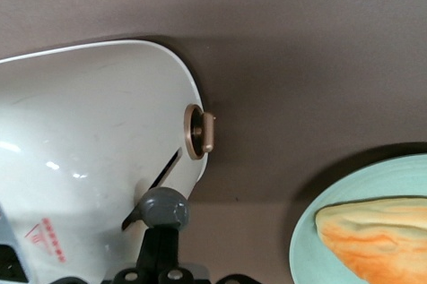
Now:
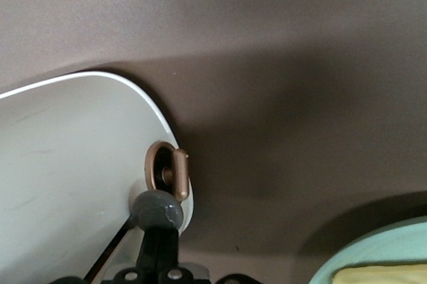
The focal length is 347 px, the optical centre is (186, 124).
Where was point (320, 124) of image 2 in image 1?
[318, 94]
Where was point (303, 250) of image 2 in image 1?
[293, 197]
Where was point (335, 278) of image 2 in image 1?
[317, 214]
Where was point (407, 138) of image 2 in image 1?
[377, 105]
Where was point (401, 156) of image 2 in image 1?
[372, 118]
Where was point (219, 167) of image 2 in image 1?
[233, 129]
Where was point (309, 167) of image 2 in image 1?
[306, 127]
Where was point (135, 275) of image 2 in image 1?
on the gripper
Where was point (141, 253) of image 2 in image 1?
on the gripper
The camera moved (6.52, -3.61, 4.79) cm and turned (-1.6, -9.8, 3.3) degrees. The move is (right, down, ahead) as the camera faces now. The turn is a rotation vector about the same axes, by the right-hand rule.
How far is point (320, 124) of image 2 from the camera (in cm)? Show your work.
In image 1: (318, 94)
Lens distortion: small
Corrected for the turn = (318, 94) rotated by (1.6, 9.8, -3.3) degrees = (389, 71)
Shift in x = 389 - 320 = 69 px
Pixels from centre = 389 - 186 = 203 px
Depth = (focal length * move right - pixels from centre * move ahead) / shift = (347 * 6.52 - 203 * 4.79) / 69 = (2262.44 - 972.37) / 69 = 1290.07 / 69 = 18.7 cm
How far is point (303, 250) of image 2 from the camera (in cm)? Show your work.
In image 1: (293, 197)
Lens distortion: small
Corrected for the turn = (293, 197) rotated by (1.6, 9.8, -3.3) degrees = (366, 183)
Shift in y = 183 - 250 = -67 px
Pixels from centre = 183 - 124 = 59 px
Depth = (focal length * move down - pixels from centre * move ahead) / shift = (347 * (-3.61) - 59 * 4.79) / (-67) = (-1252.67 - 282.61) / (-67) = -1535.28 / (-67) = 22.9 cm
